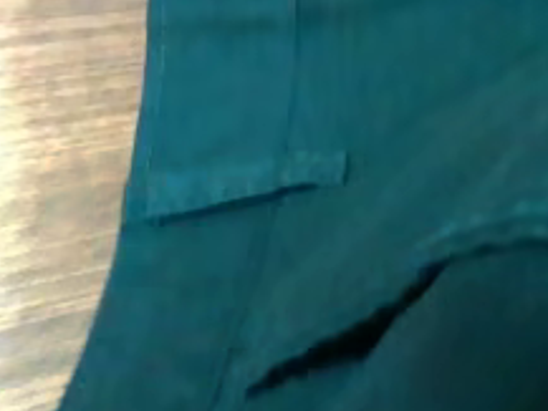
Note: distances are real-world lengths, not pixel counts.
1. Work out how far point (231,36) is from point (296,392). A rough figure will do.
10 cm
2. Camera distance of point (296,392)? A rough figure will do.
18 cm
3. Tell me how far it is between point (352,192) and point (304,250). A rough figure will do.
2 cm
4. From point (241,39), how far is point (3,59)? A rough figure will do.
6 cm
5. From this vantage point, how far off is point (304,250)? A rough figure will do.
20 cm
